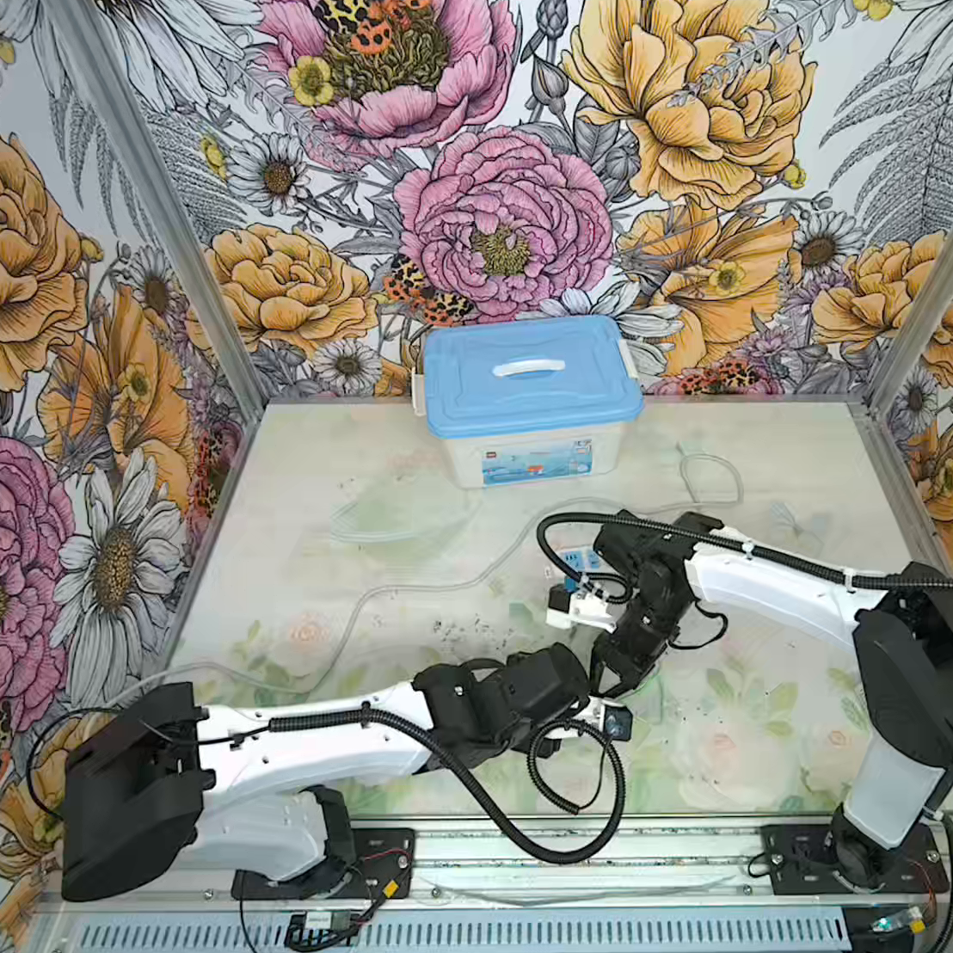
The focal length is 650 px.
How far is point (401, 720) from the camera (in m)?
0.522
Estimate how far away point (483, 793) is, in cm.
54.3
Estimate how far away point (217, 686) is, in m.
0.893
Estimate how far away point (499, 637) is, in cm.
94.0
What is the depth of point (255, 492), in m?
1.110
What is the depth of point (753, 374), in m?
1.246
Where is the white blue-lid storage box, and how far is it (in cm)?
(511, 401), 99.9 cm
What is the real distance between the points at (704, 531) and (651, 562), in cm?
6.2
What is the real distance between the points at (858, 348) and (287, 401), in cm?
108.1
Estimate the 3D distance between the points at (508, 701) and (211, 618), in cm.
57.7
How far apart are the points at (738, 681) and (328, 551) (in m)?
0.642
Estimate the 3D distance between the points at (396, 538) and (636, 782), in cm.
50.3
